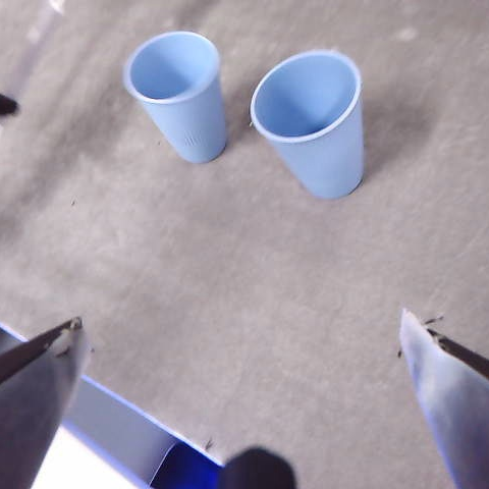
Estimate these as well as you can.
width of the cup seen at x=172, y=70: 7.4 cm
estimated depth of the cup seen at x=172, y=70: 44.2 cm
